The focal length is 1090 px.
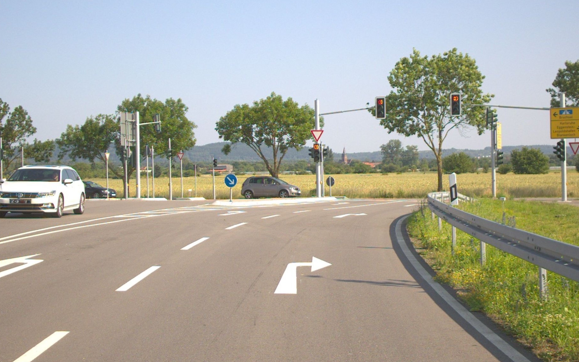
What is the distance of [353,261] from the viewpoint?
1681 centimetres

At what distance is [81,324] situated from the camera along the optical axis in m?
10.0

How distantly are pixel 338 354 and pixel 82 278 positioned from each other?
6.10m

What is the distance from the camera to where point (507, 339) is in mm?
9421

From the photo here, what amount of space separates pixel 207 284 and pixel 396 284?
7.69 ft

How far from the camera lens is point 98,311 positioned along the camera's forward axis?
10811 millimetres

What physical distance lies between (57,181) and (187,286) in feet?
60.6

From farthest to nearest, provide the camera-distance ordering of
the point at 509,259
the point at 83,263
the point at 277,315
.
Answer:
the point at 83,263 > the point at 509,259 > the point at 277,315

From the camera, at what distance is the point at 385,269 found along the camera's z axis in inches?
608

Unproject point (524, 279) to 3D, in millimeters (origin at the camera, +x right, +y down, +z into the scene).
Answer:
(2666, 1108, 12386)

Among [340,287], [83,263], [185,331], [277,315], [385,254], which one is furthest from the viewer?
[385,254]

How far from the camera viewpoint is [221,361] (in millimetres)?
8204

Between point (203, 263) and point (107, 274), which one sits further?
point (203, 263)

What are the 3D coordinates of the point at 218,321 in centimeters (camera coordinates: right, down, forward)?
(-67, 131, 1025)

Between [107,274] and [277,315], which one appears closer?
[277,315]

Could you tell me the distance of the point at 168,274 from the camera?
14.5 meters

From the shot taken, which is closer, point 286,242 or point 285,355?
point 285,355

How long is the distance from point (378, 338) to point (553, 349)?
1.53m

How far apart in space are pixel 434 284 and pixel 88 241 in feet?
28.7

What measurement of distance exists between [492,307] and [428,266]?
5.06 metres

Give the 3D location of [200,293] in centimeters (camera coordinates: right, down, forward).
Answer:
(-102, 128, 1244)

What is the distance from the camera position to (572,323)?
9.74 meters

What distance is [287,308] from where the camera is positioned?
11.2m
